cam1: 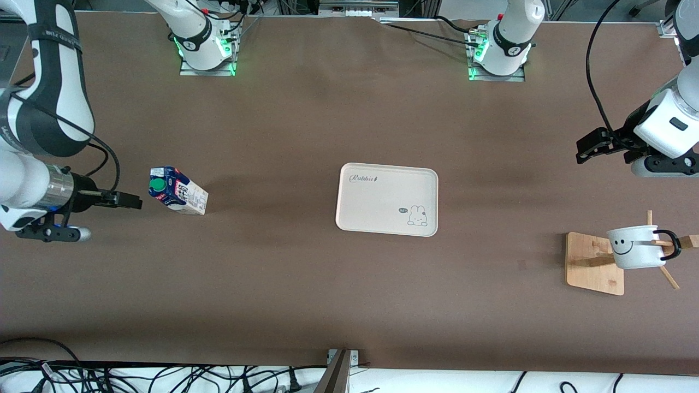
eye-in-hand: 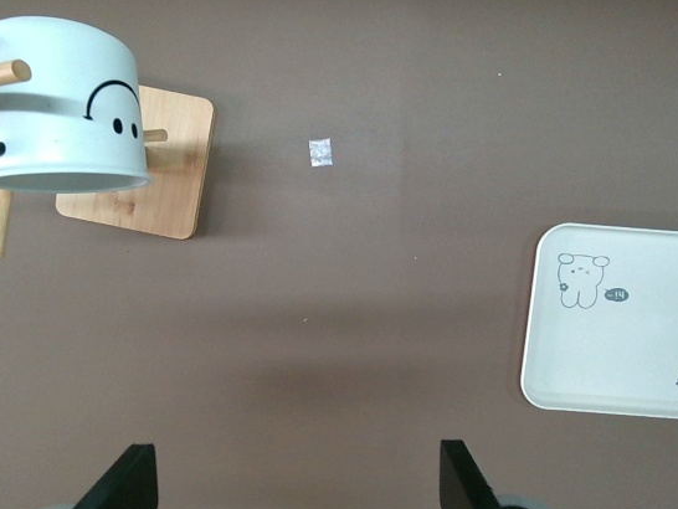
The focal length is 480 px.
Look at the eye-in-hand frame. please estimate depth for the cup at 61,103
Maybe 26.7 cm.

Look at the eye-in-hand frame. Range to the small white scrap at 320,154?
The depth is 55.3 cm.

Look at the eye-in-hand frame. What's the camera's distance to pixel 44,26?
26.6 cm.

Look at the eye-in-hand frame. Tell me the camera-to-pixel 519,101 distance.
The camera is 54.9 cm from pixel 519,101.

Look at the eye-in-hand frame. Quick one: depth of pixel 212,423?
57.6 cm, roughly.

